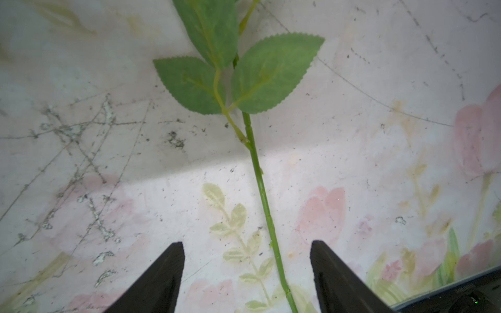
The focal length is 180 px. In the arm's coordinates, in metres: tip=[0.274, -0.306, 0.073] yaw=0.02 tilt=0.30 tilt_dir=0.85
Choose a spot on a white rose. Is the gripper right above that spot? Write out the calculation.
White rose: at (262, 189)
Going straight down, the gripper lands at: (233, 197)
Error right in the image ~ 0.026 m
Error up in the image ~ 0.005 m
Image right, in the arm's axes = (cos(yaw), sin(yaw)) = (cos(0.02), sin(0.02)) = (1.000, 0.020)
Image up, in the arm's axes = (-sin(yaw), cos(yaw)) = (-0.020, 1.000)
Move = error right * image right + error up * image up = 0.026 * (1.000, 0.020) + 0.005 * (-0.020, 1.000) = (0.026, 0.006) m
Target = tip + move = (0.274, -0.306) + (0.026, 0.006) = (0.300, -0.300) m
Distance to move = sqrt(0.026**2 + 0.006**2) = 0.027 m
Lined up (within 0.02 m)? 0.027 >= 0.02, so no
